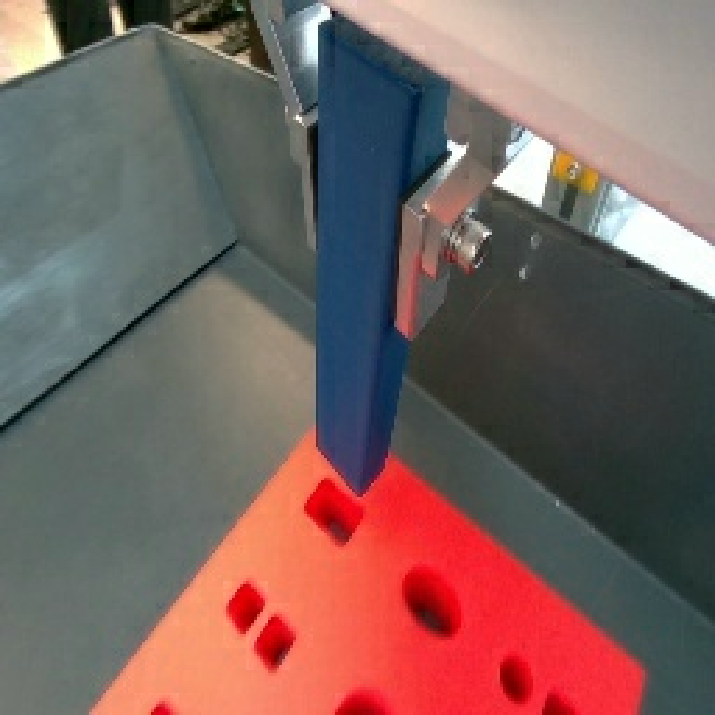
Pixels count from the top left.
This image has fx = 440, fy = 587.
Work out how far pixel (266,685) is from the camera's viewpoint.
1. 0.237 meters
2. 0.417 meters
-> 1.
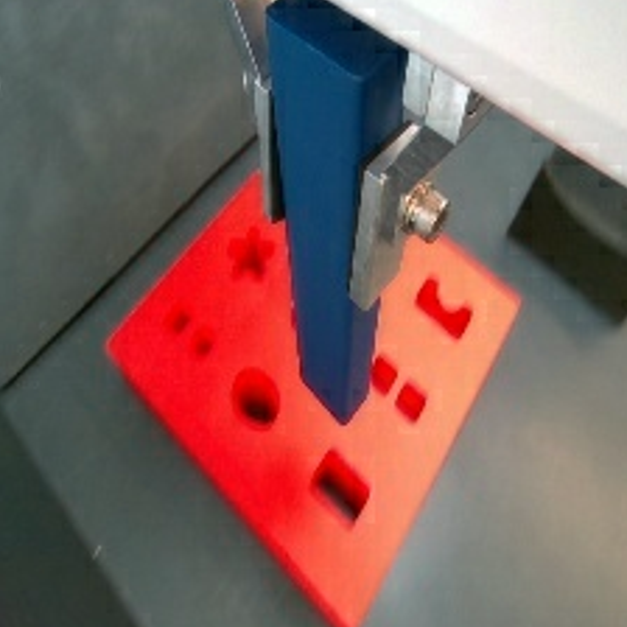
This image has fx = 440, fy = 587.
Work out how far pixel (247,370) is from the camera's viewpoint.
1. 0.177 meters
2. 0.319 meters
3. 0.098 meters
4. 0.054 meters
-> 2.
